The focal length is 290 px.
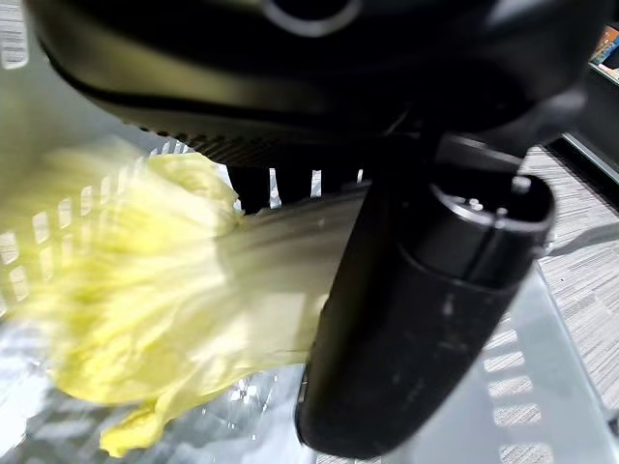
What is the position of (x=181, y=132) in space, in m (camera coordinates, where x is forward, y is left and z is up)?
(0.061, 0.029, 0.023)

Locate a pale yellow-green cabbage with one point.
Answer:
[146,280]

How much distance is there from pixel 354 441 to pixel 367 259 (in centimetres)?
5.7

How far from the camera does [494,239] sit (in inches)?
1.71

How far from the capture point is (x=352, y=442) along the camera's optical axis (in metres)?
0.083

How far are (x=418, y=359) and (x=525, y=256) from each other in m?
0.029

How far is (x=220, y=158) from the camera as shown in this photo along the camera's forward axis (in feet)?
0.254

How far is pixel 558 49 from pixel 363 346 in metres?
0.058

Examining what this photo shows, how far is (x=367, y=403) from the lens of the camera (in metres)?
0.072

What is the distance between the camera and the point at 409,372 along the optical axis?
64 mm

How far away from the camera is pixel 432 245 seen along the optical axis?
47 millimetres

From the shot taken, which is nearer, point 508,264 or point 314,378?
point 508,264

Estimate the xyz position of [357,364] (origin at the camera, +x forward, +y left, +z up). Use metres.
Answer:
(0.066, -0.008, -0.027)

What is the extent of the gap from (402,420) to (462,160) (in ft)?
0.207

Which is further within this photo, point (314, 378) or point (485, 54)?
point (314, 378)

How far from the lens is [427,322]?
2.15 inches

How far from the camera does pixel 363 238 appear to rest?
0.061 metres

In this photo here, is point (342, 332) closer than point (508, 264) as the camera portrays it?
No
